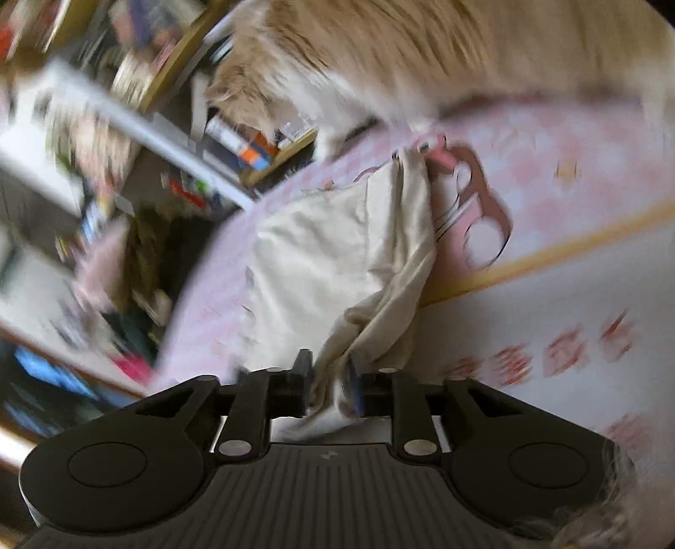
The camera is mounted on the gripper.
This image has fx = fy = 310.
depth diff the surface at [234, 219] - the cream garment at pixel [329, 254]	13.9 inches
the surface at [420, 254]-the surface at [295, 240] closer to camera	the surface at [420, 254]
spatial distance the cream garment at pixel [329, 254] to the surface at [179, 157]	16.9 inches
the surface at [386, 197] z-depth	11.7 inches
farther item, the surface at [179, 157] vs the surface at [290, 227]	the surface at [179, 157]
the surface at [386, 197] / the surface at [420, 254] distance	3.2 inches
